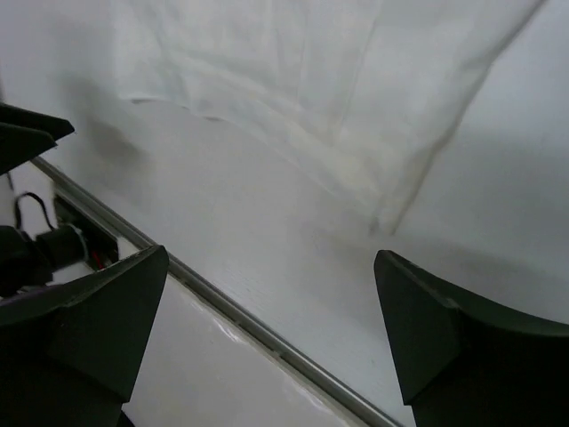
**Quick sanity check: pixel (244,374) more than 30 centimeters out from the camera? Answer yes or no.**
Yes

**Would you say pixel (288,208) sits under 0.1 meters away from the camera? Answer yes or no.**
No

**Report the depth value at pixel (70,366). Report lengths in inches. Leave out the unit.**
3.3

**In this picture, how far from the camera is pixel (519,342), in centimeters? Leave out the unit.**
6.0

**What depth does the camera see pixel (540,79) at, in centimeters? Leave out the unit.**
16.4

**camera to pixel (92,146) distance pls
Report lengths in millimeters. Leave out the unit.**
479

